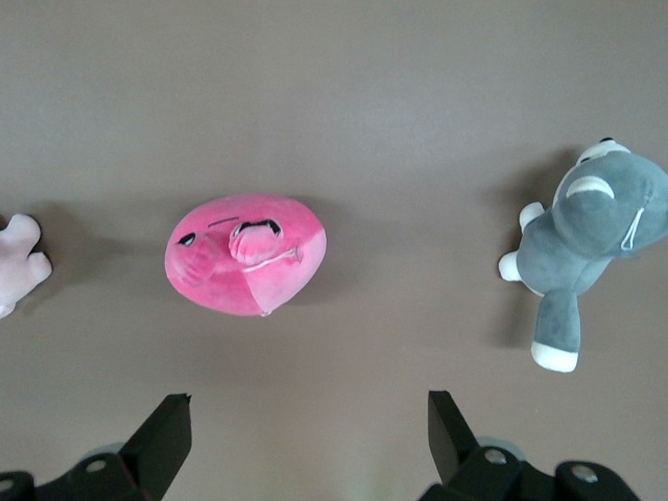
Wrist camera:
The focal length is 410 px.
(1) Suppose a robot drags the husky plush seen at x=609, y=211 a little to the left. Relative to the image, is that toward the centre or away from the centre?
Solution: toward the centre
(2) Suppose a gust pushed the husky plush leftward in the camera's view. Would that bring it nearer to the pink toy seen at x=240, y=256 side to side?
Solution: yes
